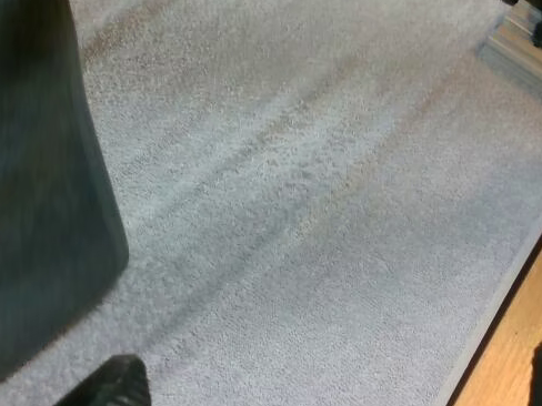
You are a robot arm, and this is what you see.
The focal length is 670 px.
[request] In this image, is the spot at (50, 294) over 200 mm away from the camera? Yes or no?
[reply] yes
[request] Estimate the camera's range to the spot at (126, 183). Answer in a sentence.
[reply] Relative to the camera, the spot at (126, 183) sits at a depth of 423 mm.
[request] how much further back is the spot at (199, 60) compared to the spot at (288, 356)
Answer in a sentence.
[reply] In this image, the spot at (199, 60) is behind the spot at (288, 356) by roughly 115 mm.
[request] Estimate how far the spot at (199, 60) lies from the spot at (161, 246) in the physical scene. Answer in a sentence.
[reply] The direct distance between the spot at (161, 246) and the spot at (199, 60) works out to 158 mm.
